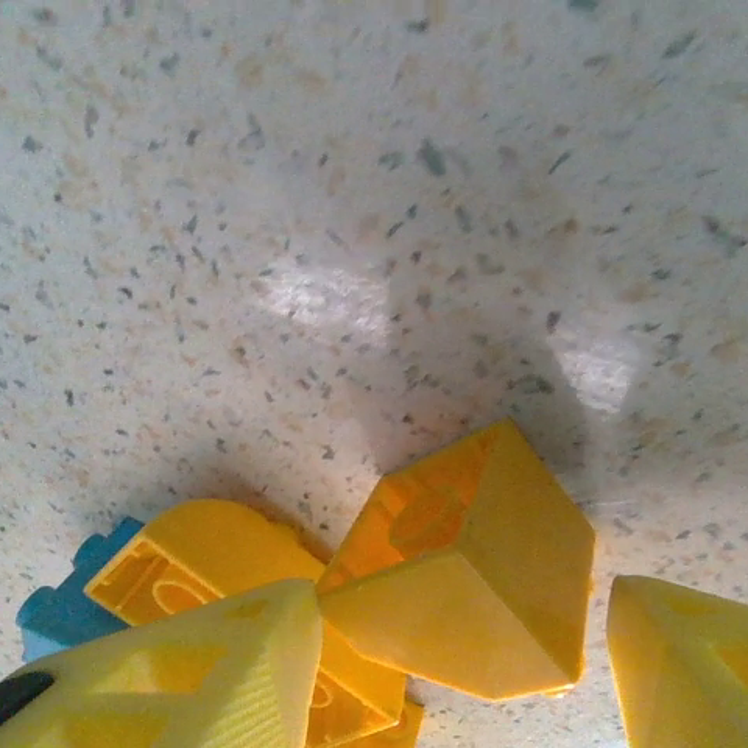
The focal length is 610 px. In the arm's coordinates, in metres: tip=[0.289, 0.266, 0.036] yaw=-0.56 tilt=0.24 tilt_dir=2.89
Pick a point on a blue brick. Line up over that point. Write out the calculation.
Blue brick: at (58, 619)
Where the gripper would land: (463, 606)
Offset right in the image ≈ -0.086 m
Offset up in the image ≈ -0.027 m
Image right, in the arm's axes = (cos(yaw), sin(yaw)) = (cos(-0.56), sin(-0.56)) = (0.847, -0.531)
Image up, in the arm's axes = (-sin(yaw), cos(yaw)) = (0.531, 0.847)
Move = offset right · image right + offset up · image up = -0.086 · (0.847, -0.531) + (-0.027) · (0.531, 0.847) = (-0.087, 0.023) m
Target = tip + move = (0.289, 0.266) + (-0.087, 0.023) = (0.202, 0.289) m
Distance to move = √((-0.087)² + 0.023²) = 0.090 m
Already lined up (within 0.02 m)? 0.090 ≥ 0.02, so no
